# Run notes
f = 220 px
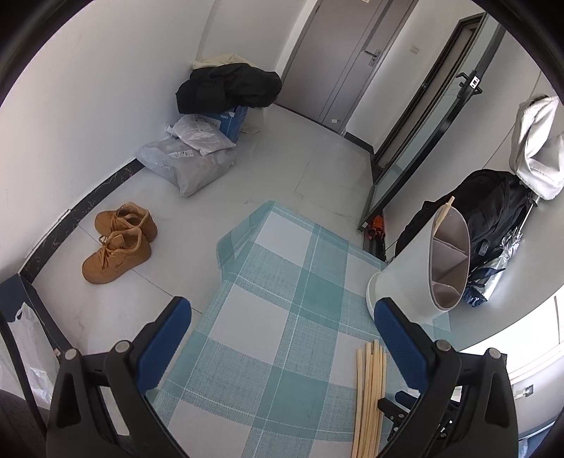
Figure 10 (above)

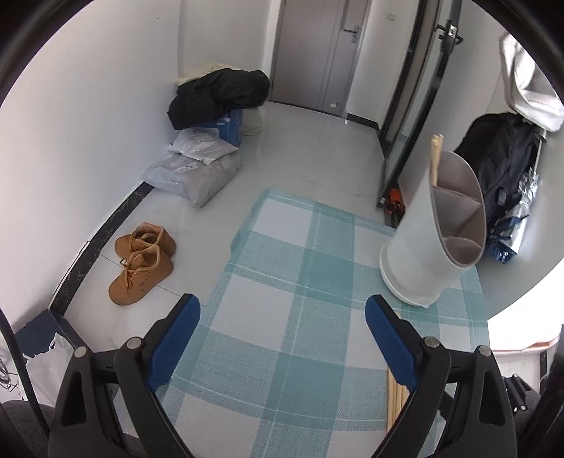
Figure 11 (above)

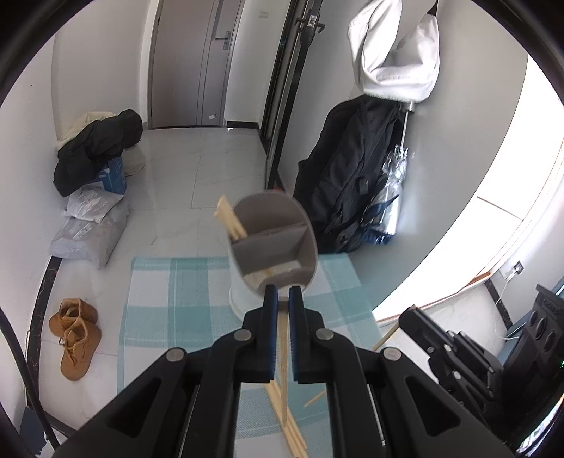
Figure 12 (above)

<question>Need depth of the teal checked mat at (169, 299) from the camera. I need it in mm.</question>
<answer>315 mm</answer>
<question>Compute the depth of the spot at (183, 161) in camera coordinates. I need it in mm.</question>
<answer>1427 mm</answer>
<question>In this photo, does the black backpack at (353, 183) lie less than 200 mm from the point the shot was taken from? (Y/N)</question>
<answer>N</answer>
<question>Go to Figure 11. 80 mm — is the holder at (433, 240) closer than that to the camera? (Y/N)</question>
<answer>N</answer>
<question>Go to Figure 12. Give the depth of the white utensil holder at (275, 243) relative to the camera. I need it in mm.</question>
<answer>278 mm</answer>
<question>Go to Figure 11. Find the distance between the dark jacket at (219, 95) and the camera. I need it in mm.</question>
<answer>766 mm</answer>
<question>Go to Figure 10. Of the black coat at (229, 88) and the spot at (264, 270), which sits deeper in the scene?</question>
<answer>The black coat at (229, 88)</answer>
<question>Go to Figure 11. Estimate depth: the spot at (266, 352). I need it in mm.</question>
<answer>196 mm</answer>
